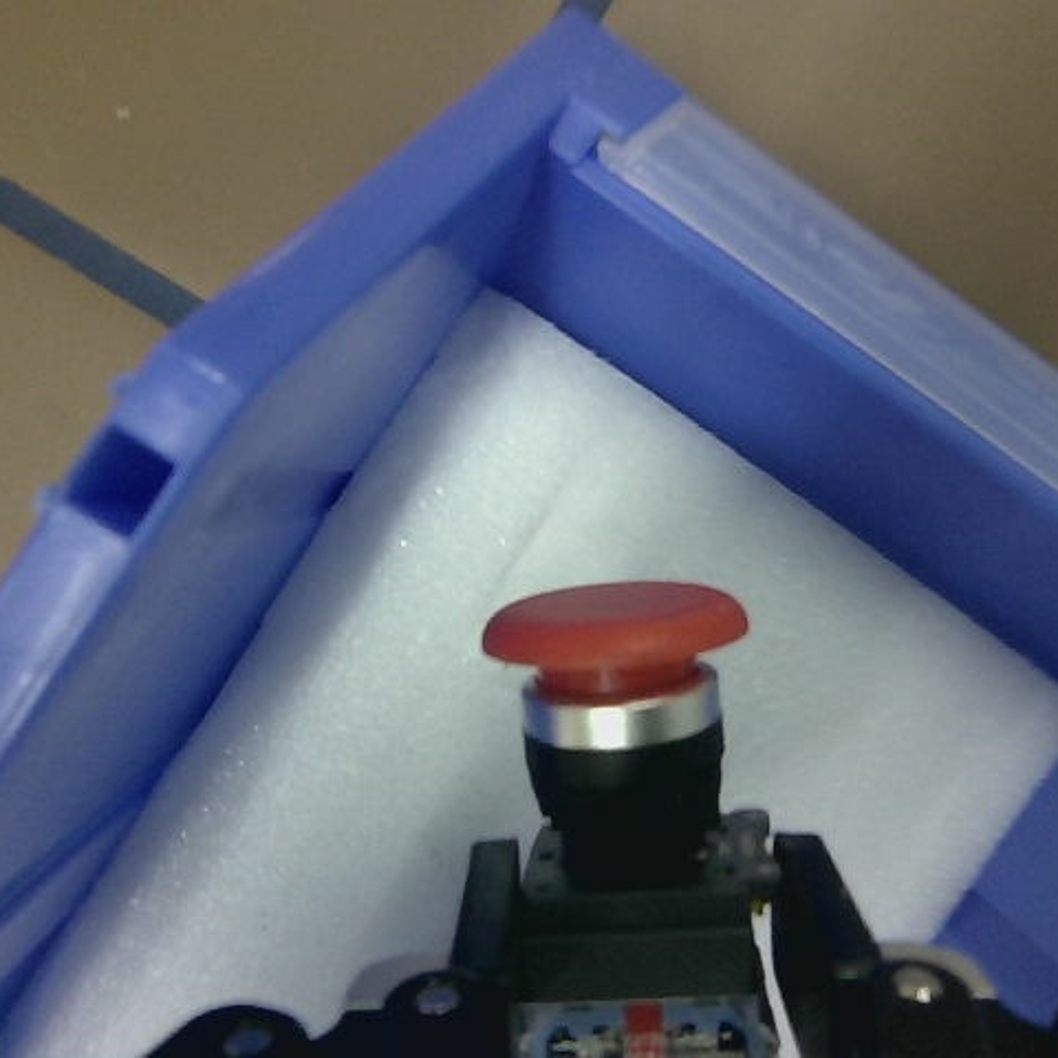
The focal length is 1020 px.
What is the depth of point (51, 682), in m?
0.118
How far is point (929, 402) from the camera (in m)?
0.194
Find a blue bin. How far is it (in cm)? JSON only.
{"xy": [580, 188], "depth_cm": 18.8}
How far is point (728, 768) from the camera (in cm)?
23.5
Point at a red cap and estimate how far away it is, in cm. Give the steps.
Location: (624, 640)
Opposite edges: (483, 646), (739, 637)
Size in the image = sqrt((739 - 483)^2 + (646 - 637)^2) = 256 px
True size ≈ 3.8 cm
Depth = focal length * true size / size in the image = 1020 * 3.8 / 256 = 15.1 cm
